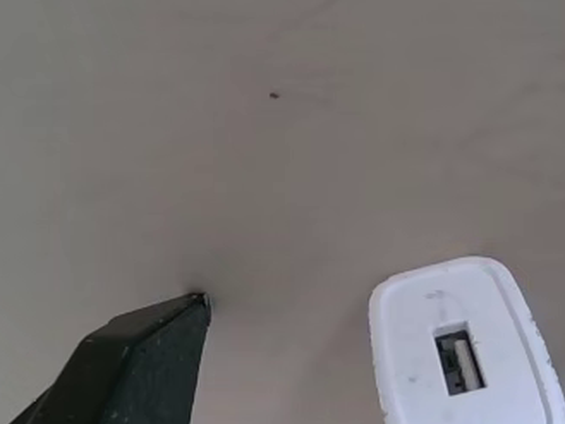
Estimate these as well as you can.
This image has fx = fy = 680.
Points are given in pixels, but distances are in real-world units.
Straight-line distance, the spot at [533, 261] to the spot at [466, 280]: 0.015 m.
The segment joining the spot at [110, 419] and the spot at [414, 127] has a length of 0.054 m.
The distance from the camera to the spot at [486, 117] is 0.092 m.
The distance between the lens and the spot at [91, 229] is 0.102 m.
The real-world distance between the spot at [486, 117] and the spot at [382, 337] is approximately 0.035 m.
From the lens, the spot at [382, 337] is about 0.098 m away.
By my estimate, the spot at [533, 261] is 0.106 m from the camera.
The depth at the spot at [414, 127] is 0.093 m.
